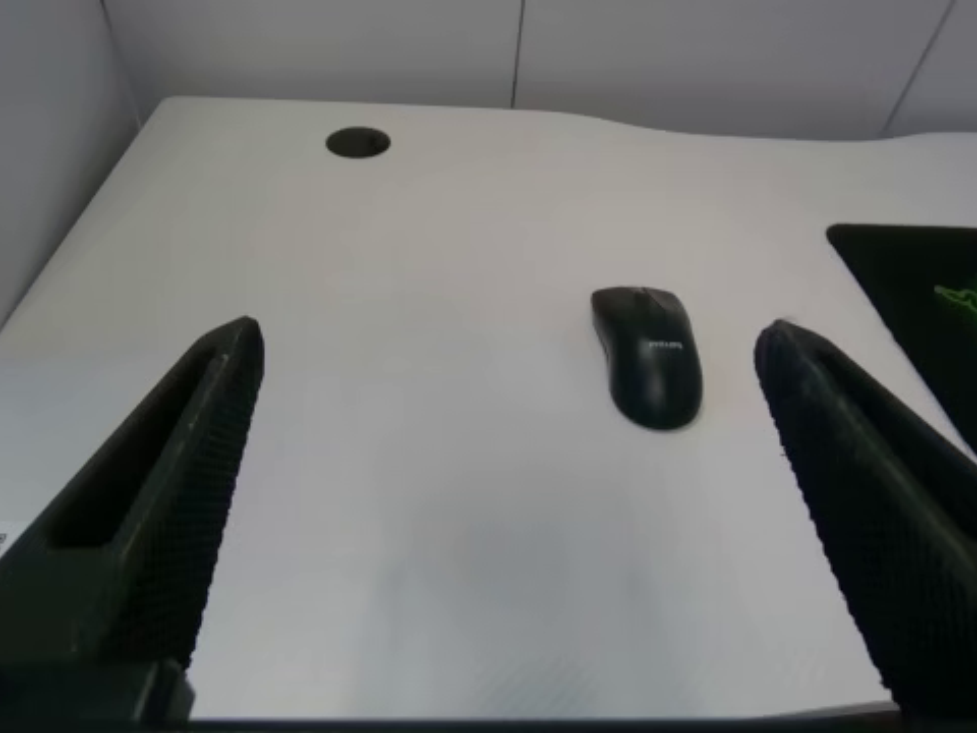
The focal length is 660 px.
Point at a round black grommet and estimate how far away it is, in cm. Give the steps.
Pixel: (357, 141)
Opposite edges: (326, 142), (389, 142)
Apparent span = 389 - 326 = 63 px
Physical span ~ 5.7 cm
Depth = focal length * physical span / apparent span = 660 * 5.7 / 63 = 59.7 cm
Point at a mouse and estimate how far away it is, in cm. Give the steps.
Pixel: (646, 355)
Opposite edges: (610, 366), (694, 345)
Apparent span = sqrt((694 - 610)**2 + (366 - 345)**2) = 87 px
Physical span ~ 5.1 cm
Depth = focal length * physical span / apparent span = 660 * 5.1 / 87 = 38.7 cm
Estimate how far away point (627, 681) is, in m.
0.284
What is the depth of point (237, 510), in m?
0.332
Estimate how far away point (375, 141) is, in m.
0.605
